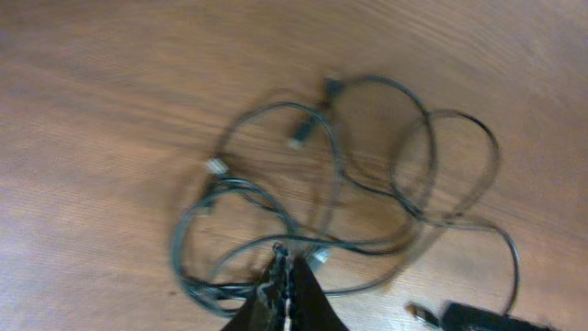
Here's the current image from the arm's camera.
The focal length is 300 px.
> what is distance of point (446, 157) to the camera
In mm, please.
Maybe 315 mm.
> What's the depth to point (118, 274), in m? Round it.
Around 0.22 m.
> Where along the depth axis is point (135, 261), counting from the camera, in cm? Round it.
It's 23 cm away.
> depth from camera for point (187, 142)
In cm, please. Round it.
I'd say 24 cm.
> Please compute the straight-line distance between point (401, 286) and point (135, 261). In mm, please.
Looks like 246 mm.
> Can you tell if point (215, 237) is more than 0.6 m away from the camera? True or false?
False.
